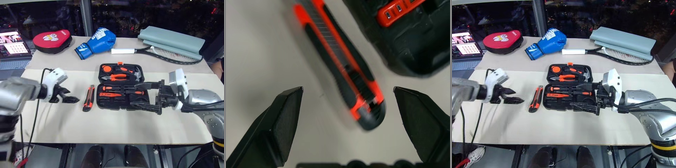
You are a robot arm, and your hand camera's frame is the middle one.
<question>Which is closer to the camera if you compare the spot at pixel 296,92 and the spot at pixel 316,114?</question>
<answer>spot at pixel 296,92</answer>
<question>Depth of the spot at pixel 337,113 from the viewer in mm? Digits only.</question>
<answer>119</answer>
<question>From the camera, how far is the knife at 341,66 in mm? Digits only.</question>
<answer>104</answer>
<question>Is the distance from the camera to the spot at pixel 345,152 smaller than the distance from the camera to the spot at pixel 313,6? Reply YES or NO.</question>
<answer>NO</answer>
